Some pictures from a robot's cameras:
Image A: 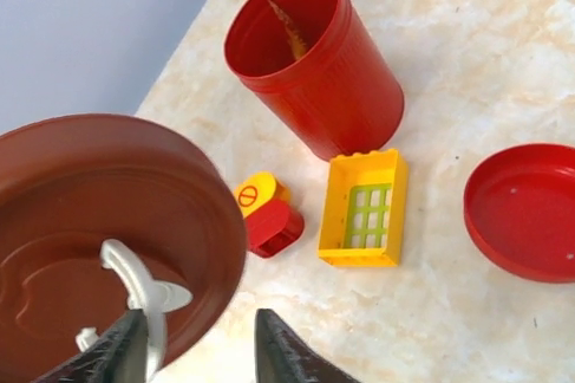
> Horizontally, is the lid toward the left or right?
Left.
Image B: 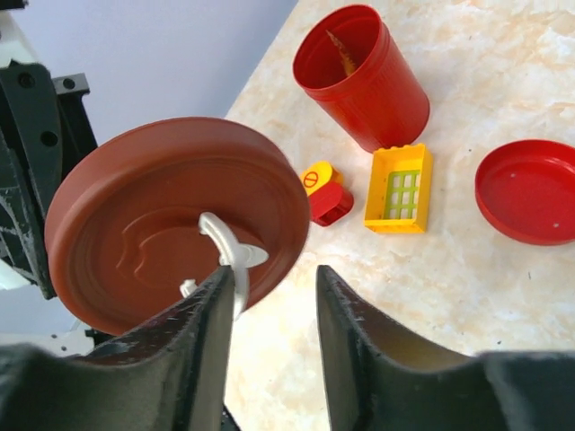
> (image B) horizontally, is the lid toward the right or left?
Left.
